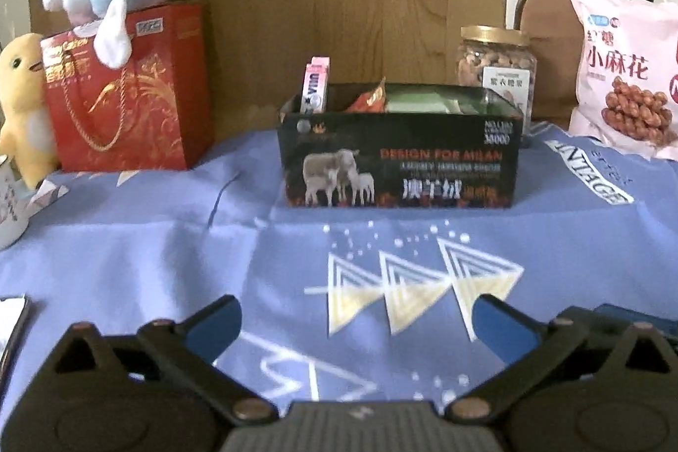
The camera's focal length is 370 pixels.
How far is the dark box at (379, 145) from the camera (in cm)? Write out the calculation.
Actual size ≈ 19.7 cm
Edges: (279, 144), (519, 147)
Size in pixels = √((519 − 279)² + (147 − 144)²) = 240 px
Depth = focal length × actual size / size in pixels = 370 × 19.7 / 240 = 30.4 cm
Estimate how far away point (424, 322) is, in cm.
20.7
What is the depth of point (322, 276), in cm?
24.0
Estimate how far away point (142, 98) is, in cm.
34.5
